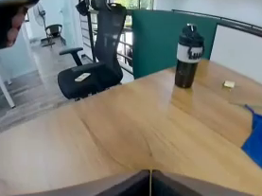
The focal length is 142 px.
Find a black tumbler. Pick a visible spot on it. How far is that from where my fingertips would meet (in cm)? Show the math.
Where the fingertips would meet: pixel (140, 168), depth ≈ 10.7 cm
Black tumbler: pixel (188, 59), depth ≈ 43.4 cm
Forward = object depth − fingertip depth = 43.4 − 10.7 = 32.7 cm
Right of the fingertips ≈ 13.2 cm
Down from the fingertips ≈ -18.7 cm
Total distance = √(forward² + right² + down²) = √(32.7² + 13.2² + (-18.7)²) = 39.9 cm
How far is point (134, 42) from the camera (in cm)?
115.7
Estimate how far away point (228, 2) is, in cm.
428.8
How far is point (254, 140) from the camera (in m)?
0.32
